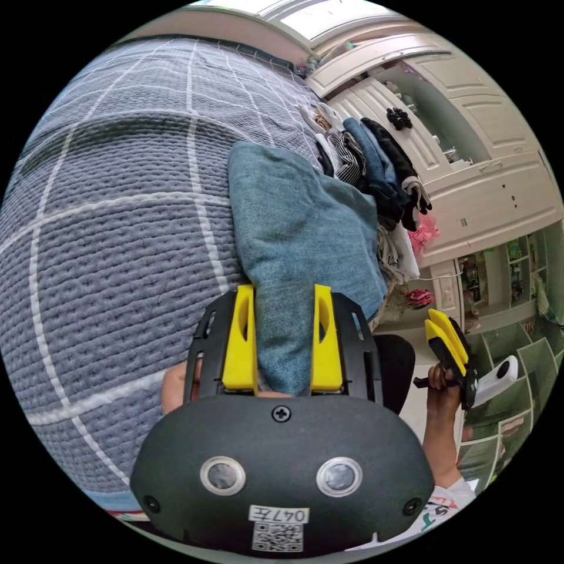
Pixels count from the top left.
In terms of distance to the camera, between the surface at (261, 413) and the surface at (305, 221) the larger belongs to the surface at (305, 221).
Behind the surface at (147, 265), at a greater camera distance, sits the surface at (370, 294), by 126 millimetres.
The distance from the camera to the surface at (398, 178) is 256 millimetres.
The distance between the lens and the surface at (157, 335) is 97 millimetres.
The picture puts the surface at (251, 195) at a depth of 139 millimetres.
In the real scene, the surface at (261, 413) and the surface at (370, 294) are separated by 228 millimetres, point to point.
